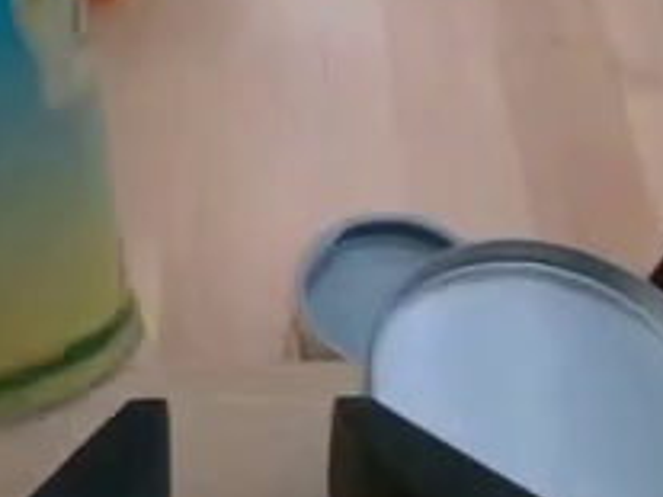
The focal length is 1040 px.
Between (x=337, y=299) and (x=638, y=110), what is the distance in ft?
0.59

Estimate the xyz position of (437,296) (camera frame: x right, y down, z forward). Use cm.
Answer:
(2.0, 1.0, 21.6)

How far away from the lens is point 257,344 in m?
0.36

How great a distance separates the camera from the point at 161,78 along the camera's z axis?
43.5cm

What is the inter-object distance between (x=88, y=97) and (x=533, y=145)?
273 millimetres

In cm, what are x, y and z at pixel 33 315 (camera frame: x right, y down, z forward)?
(-5.7, 1.3, 19.4)

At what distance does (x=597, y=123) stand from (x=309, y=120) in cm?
11.8

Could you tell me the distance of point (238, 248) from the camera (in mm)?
386

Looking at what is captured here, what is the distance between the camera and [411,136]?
1.417ft

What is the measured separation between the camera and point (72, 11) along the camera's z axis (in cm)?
18.4

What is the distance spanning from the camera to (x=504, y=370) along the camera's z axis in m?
0.21

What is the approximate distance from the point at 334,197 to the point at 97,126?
214mm

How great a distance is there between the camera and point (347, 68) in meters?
0.45

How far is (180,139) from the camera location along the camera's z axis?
41.6cm

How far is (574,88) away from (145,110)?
0.18 meters

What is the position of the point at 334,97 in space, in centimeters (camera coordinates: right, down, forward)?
(0.0, -6.2, 43.9)

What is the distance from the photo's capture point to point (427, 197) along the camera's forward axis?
41.3 centimetres
